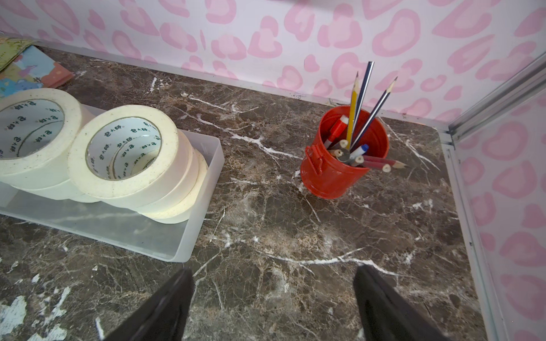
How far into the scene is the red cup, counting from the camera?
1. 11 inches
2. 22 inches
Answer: 1.
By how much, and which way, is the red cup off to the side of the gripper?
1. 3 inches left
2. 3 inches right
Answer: 2.
